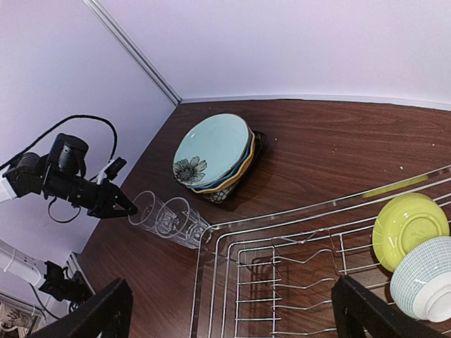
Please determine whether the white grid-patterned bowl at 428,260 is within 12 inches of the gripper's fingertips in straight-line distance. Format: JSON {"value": true}
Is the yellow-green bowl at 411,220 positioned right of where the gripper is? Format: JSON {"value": true}
